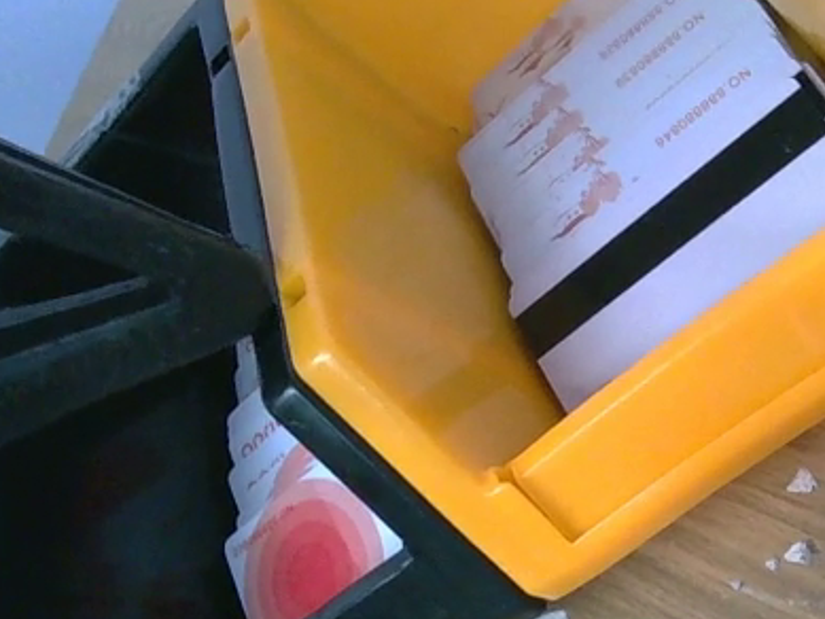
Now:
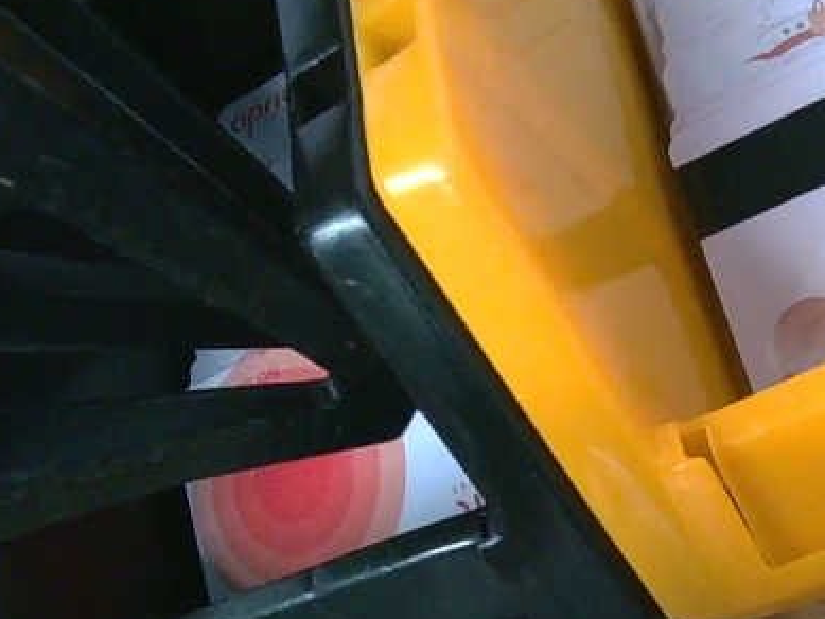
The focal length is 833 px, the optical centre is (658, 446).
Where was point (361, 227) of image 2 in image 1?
[294, 393]
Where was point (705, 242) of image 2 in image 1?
[540, 361]
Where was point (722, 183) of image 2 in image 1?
[539, 322]
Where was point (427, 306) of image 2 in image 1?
[330, 430]
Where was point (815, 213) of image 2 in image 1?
[596, 329]
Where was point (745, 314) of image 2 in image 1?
[566, 402]
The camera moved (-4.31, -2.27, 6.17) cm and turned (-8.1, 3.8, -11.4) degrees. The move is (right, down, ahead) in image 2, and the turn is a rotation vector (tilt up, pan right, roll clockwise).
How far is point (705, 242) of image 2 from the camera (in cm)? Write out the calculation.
Match in image 1: (540, 361)
Lens distortion: small
Without the rotation = (540, 361) rotated by (8.1, -3.8, 11.4) degrees = (511, 210)
Disparity in x = 511 - 705 = -194 px
Pixels from centre = 511 - 658 = -147 px
Depth = (focal length × move right - pixels from centre × move ahead) / disparity = (833 × (-4.31) - (-147) × 6.17) / (-194) = (-3590.23 - (-906.99)) / (-194) = -2683.24 / (-194) = 13.8 cm
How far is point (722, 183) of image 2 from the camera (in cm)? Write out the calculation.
Match in image 1: (539, 322)
Lens distortion: small
Without the rotation = (539, 322) rotated by (8.1, -3.8, 11.4) degrees = (517, 169)
Disparity in x = 517 - 722 = -205 px
Pixels from centre = 517 - 658 = -141 px
Depth = (focal length × move right - pixels from centre × move ahead) / disparity = (833 × (-4.31) - (-141) × 6.17) / (-205) = (-3590.23 - (-869.97)) / (-205) = -2720.26 / (-205) = 13.3 cm
